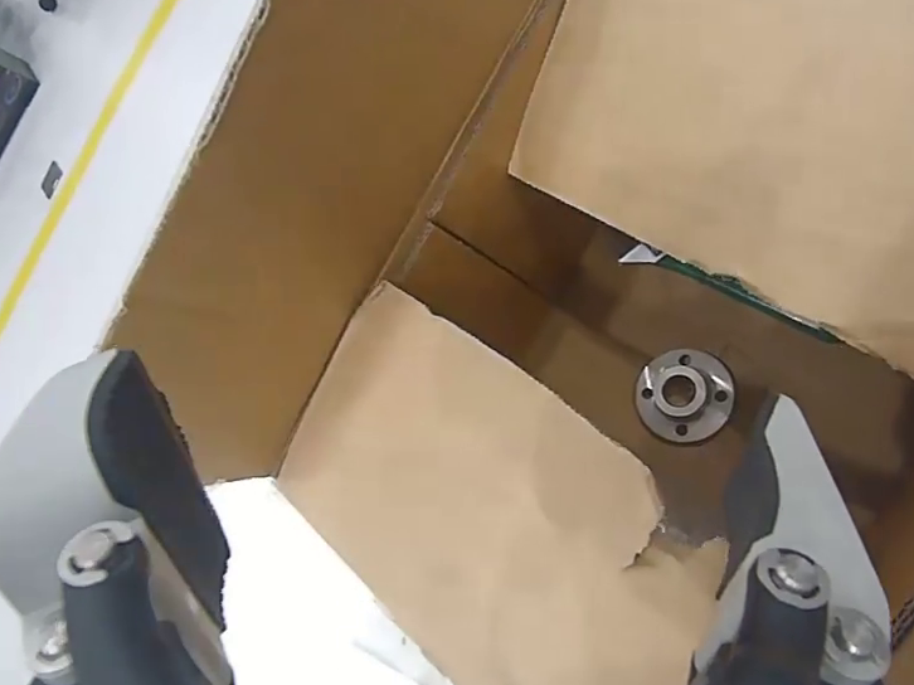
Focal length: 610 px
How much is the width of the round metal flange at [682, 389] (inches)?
2.2 inches
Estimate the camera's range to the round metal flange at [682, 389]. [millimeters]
362 millimeters
